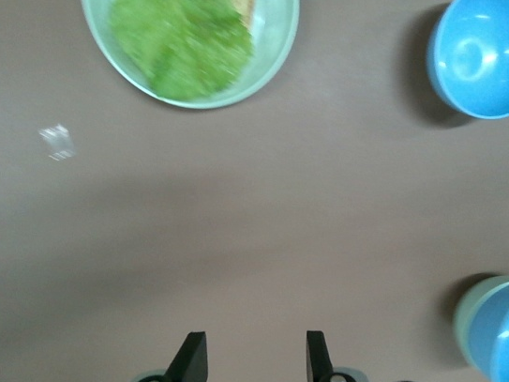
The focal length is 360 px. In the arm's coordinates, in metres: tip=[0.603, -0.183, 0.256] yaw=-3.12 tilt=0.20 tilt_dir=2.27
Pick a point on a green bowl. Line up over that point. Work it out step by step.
Green bowl: at (275, 22)
Where the gripper would land: (240, 212)
Offset right in the picture ≈ 0.043 m
Offset up in the picture ≈ 0.201 m
Picture right, in the arm's axes = (cos(yaw), sin(yaw)) = (cos(-3.12), sin(-3.12)) = (-1.000, -0.022)
Picture up, in the arm's axes = (-sin(yaw), cos(yaw)) = (0.022, -1.000)
Move = offset right × picture right + offset up × picture up = 0.043 × (-1.000, -0.022) + 0.201 × (0.022, -1.000) = (-0.039, -0.202) m
Goal = tip + move = (0.603, -0.183) + (-0.039, -0.202) = (0.564, -0.385) m
Distance to move = √((-0.039)² + (-0.202)²) = 0.206 m
Already lined up (within 0.02 m)? 0.206 ≥ 0.02, so no
